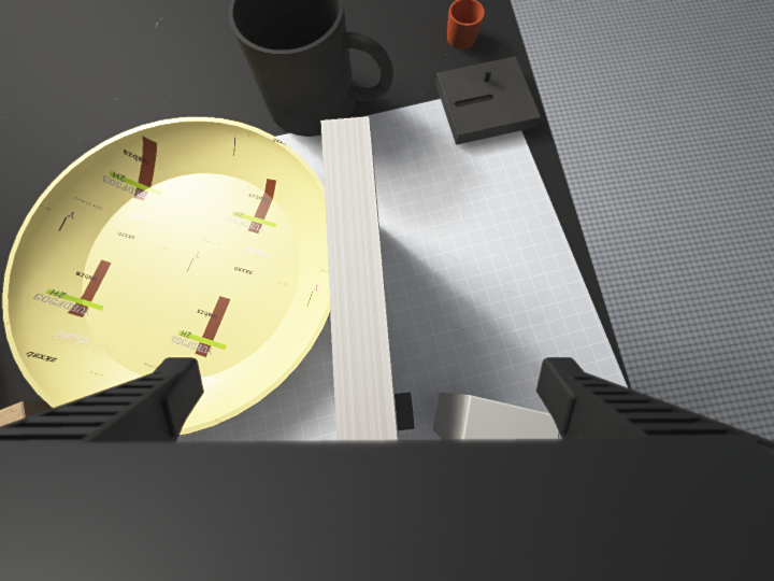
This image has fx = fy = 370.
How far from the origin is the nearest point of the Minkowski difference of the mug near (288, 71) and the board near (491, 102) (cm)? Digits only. 5.1
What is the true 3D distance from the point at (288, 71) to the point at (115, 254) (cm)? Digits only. 19.3
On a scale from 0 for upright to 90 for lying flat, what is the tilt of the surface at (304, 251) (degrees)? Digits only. 62
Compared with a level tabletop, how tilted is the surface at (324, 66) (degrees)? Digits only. 90
